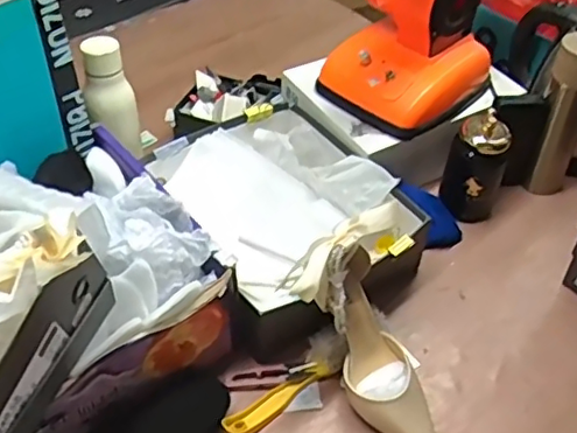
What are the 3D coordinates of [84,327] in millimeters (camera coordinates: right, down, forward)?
(-186, 101, 630)

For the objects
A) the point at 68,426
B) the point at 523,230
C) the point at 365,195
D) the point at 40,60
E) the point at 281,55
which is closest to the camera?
the point at 68,426

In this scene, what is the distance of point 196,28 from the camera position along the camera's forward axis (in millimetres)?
1298

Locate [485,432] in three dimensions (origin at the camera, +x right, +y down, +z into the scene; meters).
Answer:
(0.214, 0.234, 0.738)

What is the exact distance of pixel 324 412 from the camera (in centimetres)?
75.6

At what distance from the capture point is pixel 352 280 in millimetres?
747

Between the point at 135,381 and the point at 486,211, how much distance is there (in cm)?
52.5

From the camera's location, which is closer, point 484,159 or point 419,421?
point 419,421

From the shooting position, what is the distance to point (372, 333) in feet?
2.503

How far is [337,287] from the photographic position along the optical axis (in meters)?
0.696

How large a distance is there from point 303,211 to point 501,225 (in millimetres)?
290

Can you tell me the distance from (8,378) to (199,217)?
415mm

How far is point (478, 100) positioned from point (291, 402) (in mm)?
495

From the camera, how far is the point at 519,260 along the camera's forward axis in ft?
3.101

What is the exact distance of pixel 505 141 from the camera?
34.43 inches

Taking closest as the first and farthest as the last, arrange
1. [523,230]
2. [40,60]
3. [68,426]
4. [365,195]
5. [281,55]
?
[68,426]
[40,60]
[365,195]
[523,230]
[281,55]

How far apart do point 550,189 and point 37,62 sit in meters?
0.714

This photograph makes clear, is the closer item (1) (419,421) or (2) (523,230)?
(1) (419,421)

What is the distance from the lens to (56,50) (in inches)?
29.60

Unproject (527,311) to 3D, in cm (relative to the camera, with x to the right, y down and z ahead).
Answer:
(30.5, 12.0, 86.4)

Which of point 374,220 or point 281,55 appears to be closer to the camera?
point 374,220

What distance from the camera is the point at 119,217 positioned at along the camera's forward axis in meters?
0.721

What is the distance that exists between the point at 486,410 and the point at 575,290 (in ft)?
0.723
